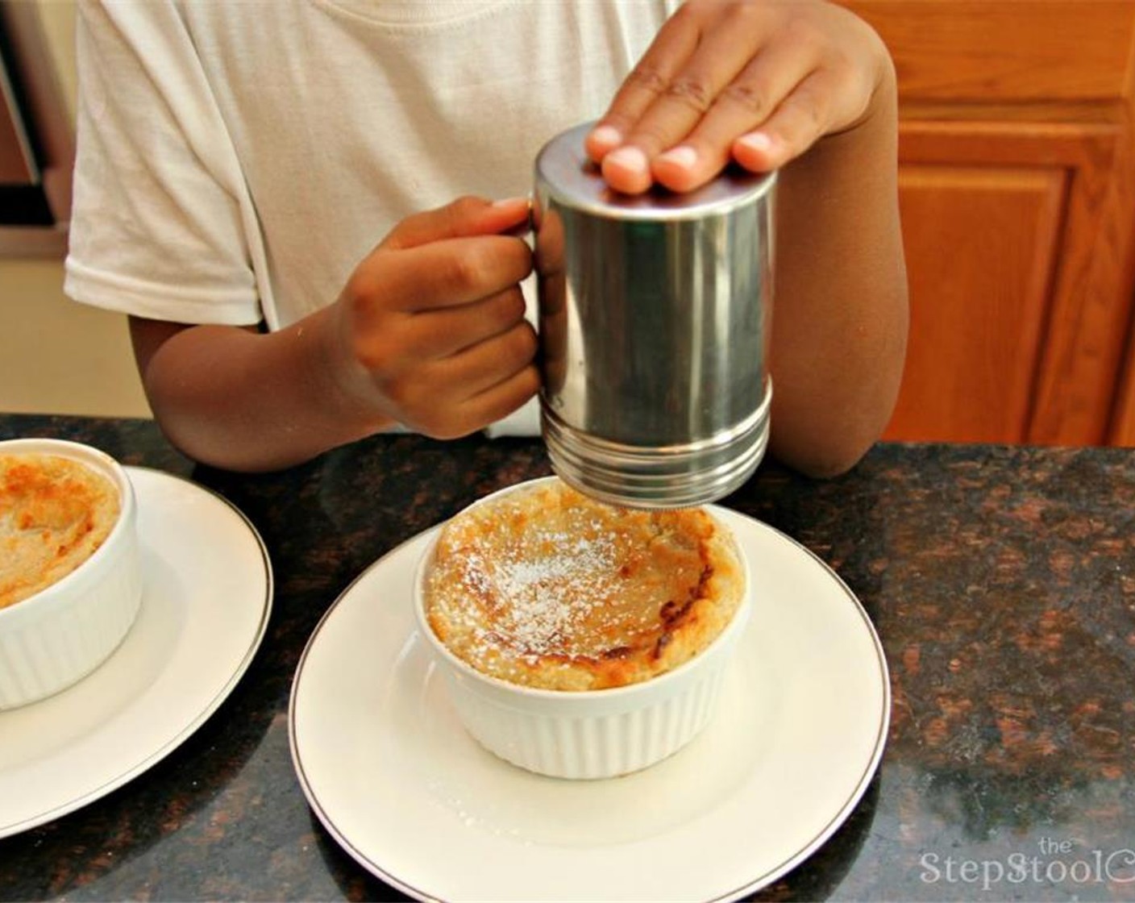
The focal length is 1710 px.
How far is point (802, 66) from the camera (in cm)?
51.4
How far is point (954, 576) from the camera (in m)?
0.604
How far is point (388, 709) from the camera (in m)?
0.562
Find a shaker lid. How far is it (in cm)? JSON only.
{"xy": [650, 205], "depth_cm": 42.3}
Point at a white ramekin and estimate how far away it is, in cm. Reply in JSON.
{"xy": [586, 713], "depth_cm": 51.2}
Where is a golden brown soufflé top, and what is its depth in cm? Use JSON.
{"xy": [580, 588], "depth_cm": 55.7}
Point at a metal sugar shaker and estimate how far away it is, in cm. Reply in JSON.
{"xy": [653, 332], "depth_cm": 43.7}
